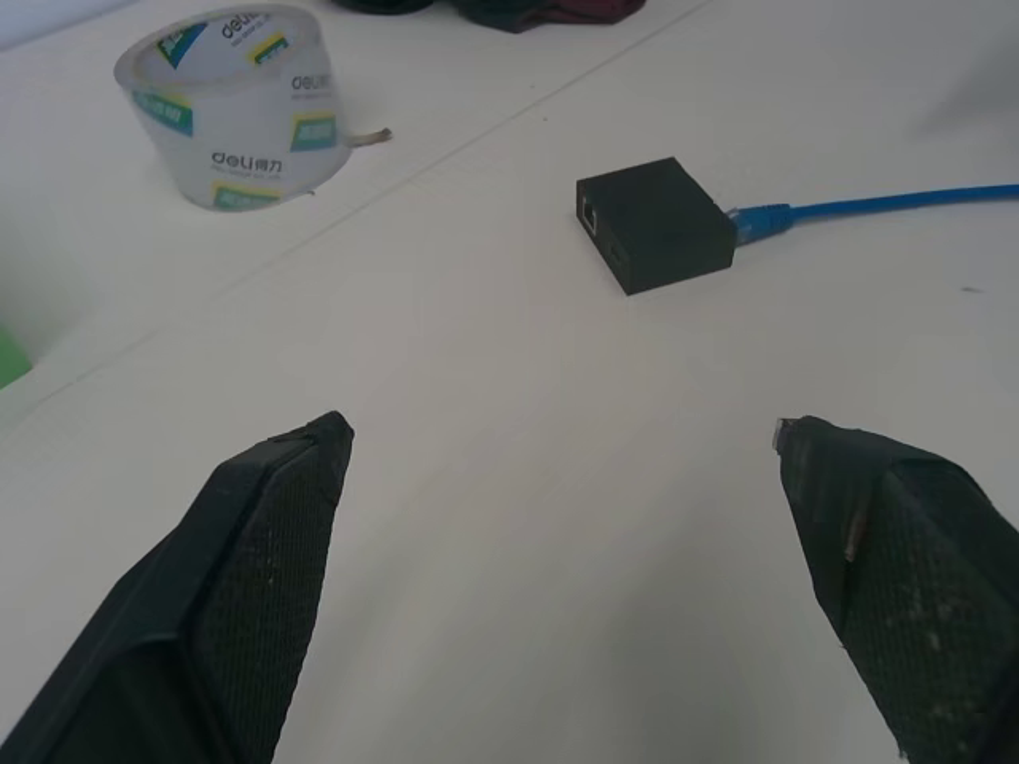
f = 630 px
(1) Set the gripper width for the small black box seen at (659,231): how wide is it? (in inches)
Solution: 1.9
(2) Find the depth of the small black box seen at (659,231). (in inches)
Solution: 9.3
